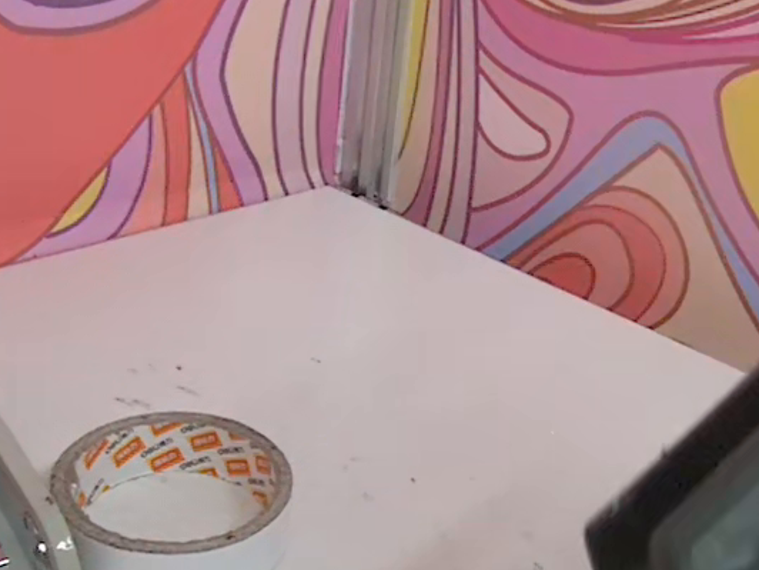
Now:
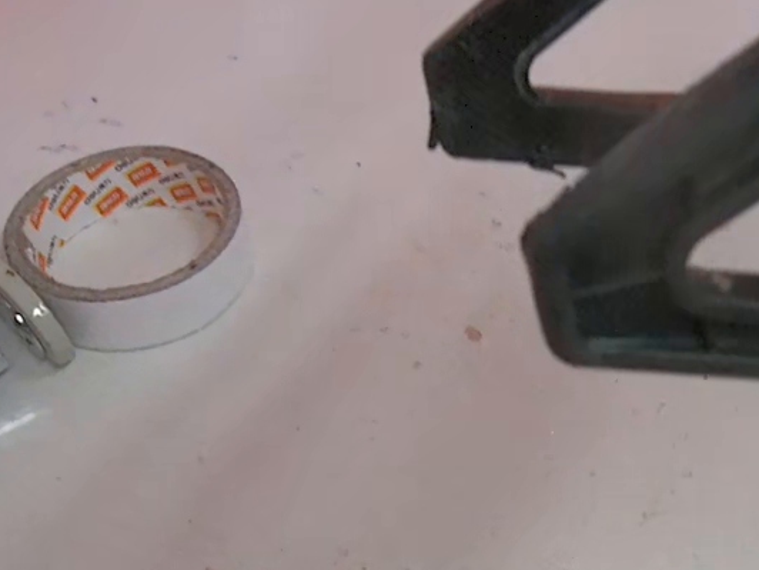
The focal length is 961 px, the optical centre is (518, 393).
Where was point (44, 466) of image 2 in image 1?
out of view
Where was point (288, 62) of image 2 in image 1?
[367, 375]
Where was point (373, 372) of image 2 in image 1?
out of view
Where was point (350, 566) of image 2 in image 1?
out of view
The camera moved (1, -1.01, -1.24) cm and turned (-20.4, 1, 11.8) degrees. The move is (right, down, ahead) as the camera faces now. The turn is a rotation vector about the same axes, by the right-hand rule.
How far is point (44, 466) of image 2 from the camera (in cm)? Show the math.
In image 1: out of view, so can't triangulate
Depth by eye ≈ 33.5 cm
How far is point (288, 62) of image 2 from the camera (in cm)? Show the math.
In image 1: (367, 375)
Lens distortion: small, but non-square pixels can throw off triangulation
Depth by eye ≈ 49.9 cm
